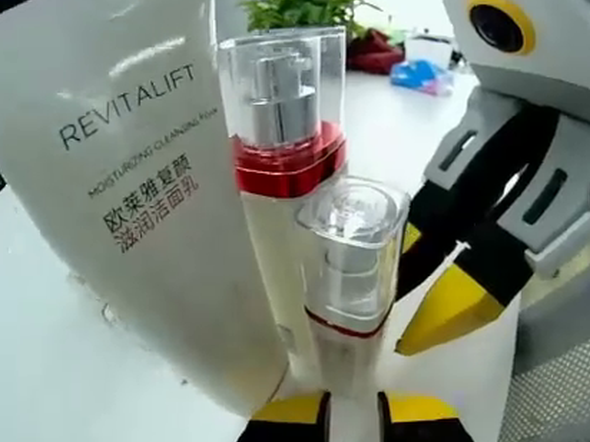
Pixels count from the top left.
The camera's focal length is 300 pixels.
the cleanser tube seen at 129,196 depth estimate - 51 mm
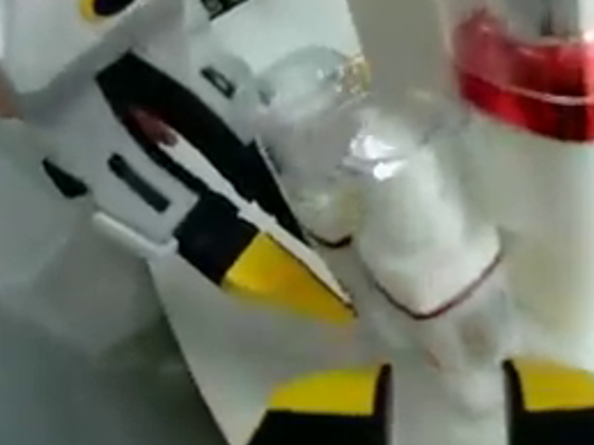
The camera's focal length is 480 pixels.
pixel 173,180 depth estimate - 163 mm
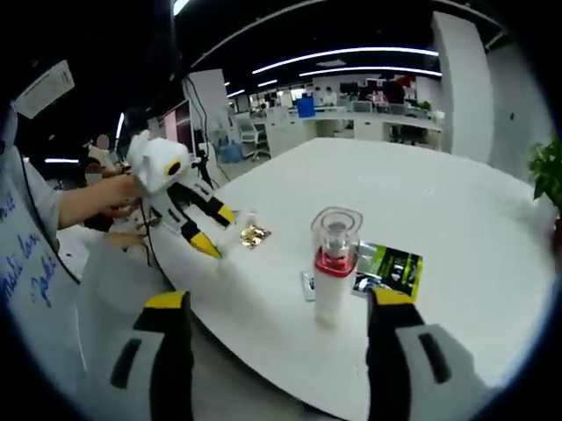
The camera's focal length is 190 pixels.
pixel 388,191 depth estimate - 464 mm
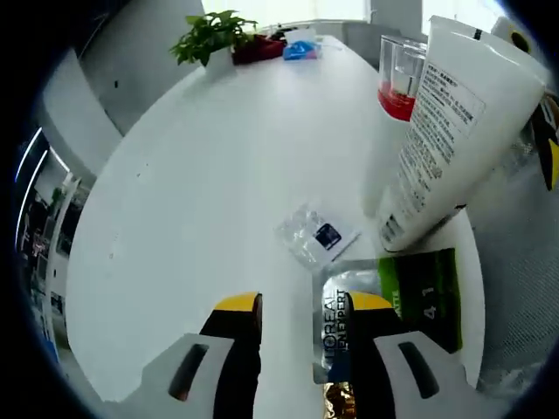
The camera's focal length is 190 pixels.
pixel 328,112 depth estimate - 288 mm
